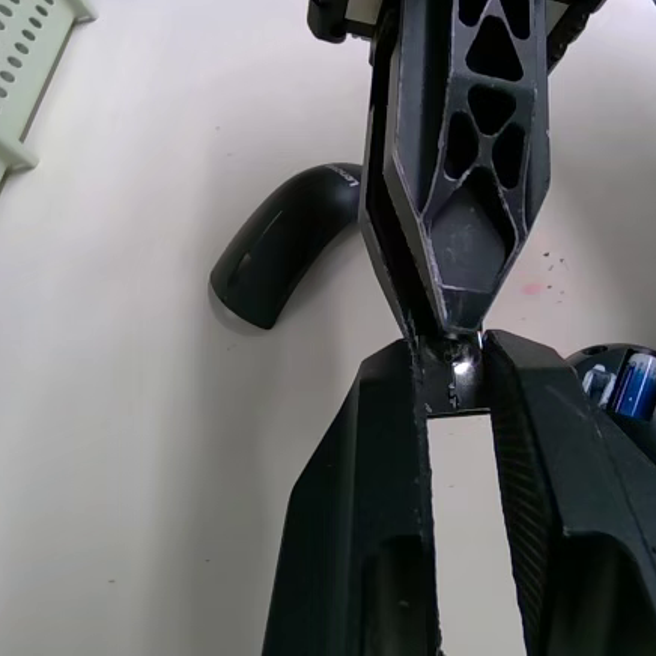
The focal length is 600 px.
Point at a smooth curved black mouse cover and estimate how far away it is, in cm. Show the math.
Location: (277, 246)
Opposite edges: (230, 310), (346, 164)
Apparent span = sqrt((346 - 230)**2 + (310 - 164)**2) = 186 px
True span ~ 9.4 cm
Depth = focal length * true span / apparent span = 600 * 9.4 / 186 = 30.3 cm
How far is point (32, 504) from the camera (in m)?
0.262
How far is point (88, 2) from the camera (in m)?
0.520
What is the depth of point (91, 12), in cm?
52.0
